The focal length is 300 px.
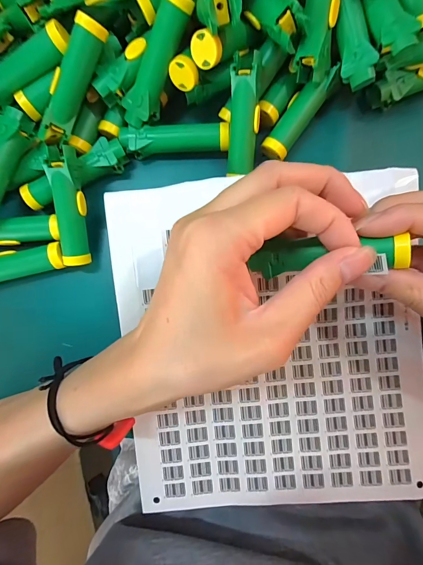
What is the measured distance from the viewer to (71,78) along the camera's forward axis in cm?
19.6

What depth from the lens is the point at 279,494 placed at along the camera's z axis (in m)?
0.22

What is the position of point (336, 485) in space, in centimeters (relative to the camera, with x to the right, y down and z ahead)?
(8.9, 14.4, 22.0)

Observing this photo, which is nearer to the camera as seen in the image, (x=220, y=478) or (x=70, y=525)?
(x=220, y=478)

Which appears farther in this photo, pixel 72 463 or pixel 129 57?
pixel 72 463

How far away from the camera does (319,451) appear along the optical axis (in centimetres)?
22.0

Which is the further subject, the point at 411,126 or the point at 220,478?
the point at 411,126

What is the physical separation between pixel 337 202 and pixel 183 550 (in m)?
0.30

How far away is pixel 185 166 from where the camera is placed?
259mm

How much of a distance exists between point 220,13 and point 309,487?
310mm

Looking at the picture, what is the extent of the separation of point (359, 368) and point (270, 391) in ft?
0.22

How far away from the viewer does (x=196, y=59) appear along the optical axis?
18.9 centimetres

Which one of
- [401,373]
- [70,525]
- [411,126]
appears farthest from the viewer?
[70,525]

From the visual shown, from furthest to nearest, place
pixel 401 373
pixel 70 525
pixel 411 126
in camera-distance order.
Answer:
pixel 70 525, pixel 411 126, pixel 401 373

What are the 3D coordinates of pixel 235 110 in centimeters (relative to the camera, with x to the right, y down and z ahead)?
(1.6, -11.6, 20.2)

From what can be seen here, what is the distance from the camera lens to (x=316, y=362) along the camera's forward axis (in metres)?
0.22

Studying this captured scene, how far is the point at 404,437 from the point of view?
217 mm

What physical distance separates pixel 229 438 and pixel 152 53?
0.879 ft

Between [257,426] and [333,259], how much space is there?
144mm

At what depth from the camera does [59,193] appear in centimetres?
20.9

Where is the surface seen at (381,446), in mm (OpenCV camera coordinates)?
(121, 116, 218)

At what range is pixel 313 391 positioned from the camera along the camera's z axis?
0.722 ft

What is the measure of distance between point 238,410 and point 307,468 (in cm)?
6.4
